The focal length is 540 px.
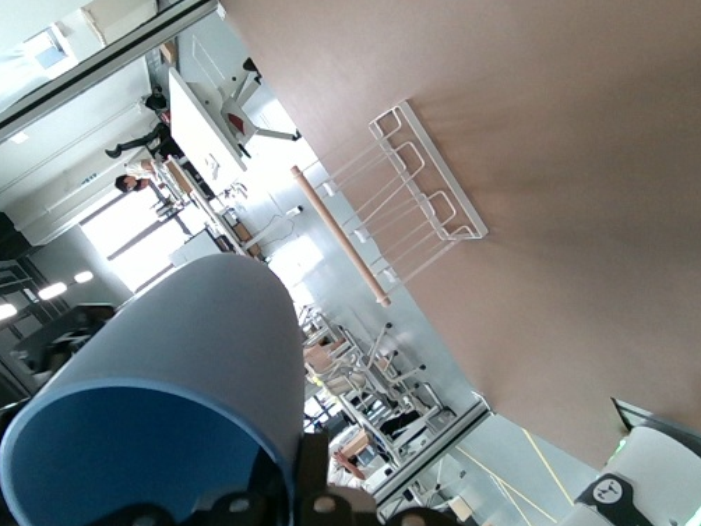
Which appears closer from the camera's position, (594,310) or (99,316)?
(99,316)

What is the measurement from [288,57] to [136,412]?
3.084 feet

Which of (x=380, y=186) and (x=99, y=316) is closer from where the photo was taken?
(x=99, y=316)

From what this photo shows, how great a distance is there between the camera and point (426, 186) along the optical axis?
0.861m

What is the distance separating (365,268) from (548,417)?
0.544 m

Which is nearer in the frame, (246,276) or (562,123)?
(246,276)

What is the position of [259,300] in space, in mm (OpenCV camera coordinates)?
(-30, 12, 178)

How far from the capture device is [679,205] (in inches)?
18.98

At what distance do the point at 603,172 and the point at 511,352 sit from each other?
562 millimetres

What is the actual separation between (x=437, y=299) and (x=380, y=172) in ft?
1.161

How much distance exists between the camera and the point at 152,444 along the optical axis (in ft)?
0.587

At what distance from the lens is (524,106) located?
566 millimetres

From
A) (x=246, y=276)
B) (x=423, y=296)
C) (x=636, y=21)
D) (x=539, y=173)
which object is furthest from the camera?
(x=423, y=296)

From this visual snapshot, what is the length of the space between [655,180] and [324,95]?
640 mm

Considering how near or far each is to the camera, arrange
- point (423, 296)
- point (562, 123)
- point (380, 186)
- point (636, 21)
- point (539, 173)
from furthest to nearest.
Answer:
point (423, 296)
point (380, 186)
point (539, 173)
point (562, 123)
point (636, 21)

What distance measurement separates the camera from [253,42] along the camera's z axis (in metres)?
1.116

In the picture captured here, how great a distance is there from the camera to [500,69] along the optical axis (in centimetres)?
56.1

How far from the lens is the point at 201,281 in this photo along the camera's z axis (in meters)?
0.175

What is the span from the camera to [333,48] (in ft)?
2.741

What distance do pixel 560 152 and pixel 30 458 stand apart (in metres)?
0.550

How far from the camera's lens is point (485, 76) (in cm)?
58.5

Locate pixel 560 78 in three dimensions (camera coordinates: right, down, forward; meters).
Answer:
(0.193, -0.170, 0.502)

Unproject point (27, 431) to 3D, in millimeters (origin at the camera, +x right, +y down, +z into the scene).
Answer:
(-84, 44, 136)
